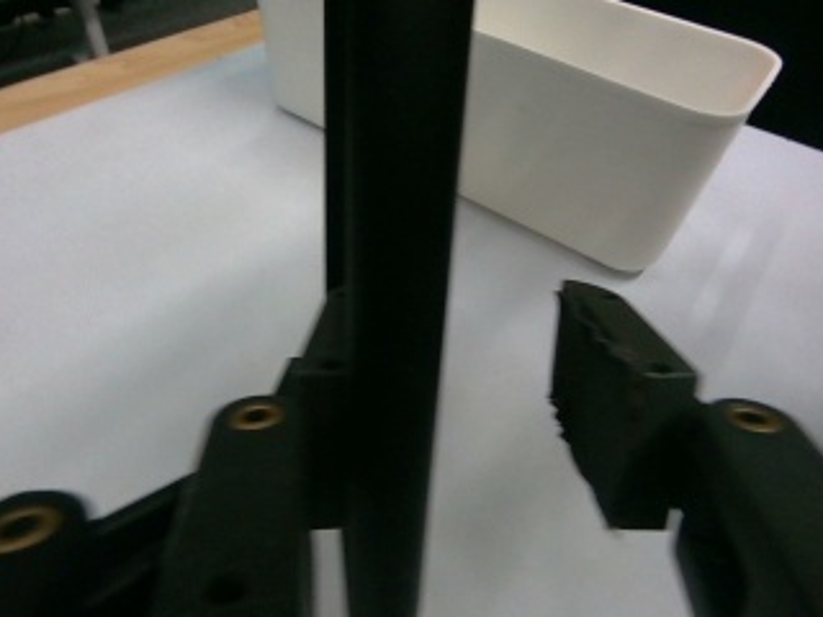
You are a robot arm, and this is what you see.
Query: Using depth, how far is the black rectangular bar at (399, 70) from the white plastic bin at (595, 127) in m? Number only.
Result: 0.208
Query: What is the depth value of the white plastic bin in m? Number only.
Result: 0.243
